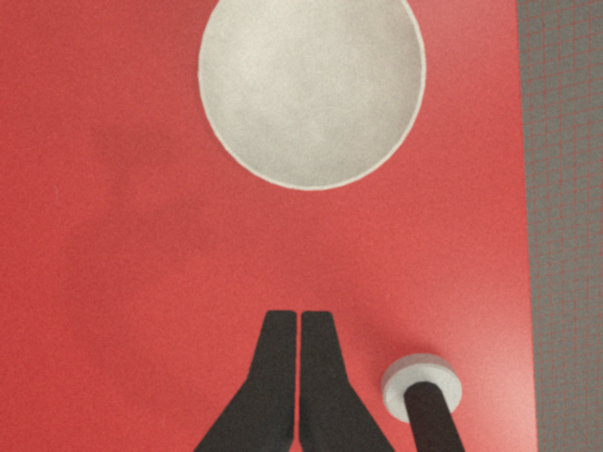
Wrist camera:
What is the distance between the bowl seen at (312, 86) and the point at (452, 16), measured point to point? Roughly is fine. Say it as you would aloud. one hundred thirty-one millimetres
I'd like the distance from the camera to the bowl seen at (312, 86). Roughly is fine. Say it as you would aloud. three hundred seventy-five millimetres
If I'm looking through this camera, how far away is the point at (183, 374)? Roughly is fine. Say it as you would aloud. five hundred four millimetres
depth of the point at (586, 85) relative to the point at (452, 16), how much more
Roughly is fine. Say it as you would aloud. eight hundred seventy-one millimetres
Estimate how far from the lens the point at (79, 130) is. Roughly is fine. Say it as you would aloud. three hundred ninety-nine millimetres
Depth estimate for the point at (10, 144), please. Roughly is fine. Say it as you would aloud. four hundred five millimetres
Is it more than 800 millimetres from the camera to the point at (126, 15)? no
